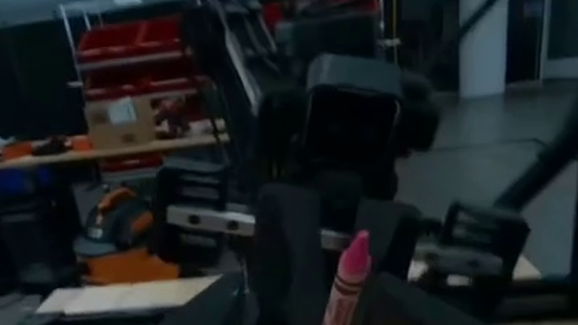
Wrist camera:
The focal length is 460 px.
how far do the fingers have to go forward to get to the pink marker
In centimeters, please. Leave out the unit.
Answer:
2.8
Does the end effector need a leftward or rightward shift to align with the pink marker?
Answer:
right
